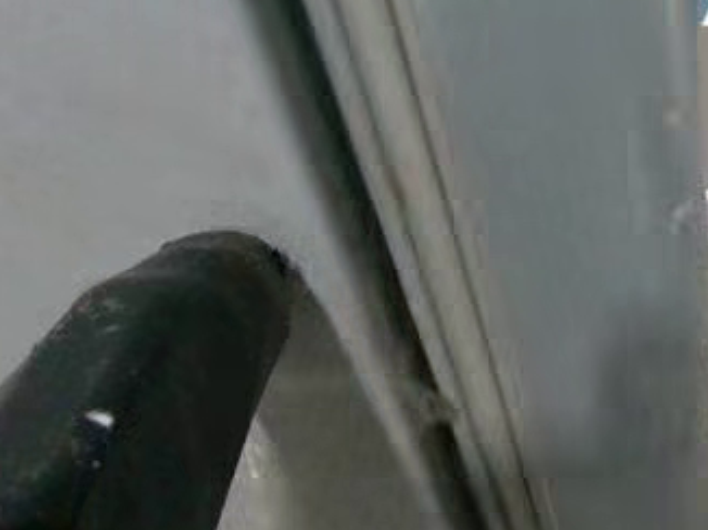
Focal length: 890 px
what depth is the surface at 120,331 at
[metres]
Roughly 0.077 metres.
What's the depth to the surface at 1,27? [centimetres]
I'd estimate 10.3 centimetres.
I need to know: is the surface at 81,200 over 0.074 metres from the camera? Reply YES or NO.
YES
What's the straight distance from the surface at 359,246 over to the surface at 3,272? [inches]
Somewhere around 1.6 inches.
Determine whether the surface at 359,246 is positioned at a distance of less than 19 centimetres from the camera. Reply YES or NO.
YES
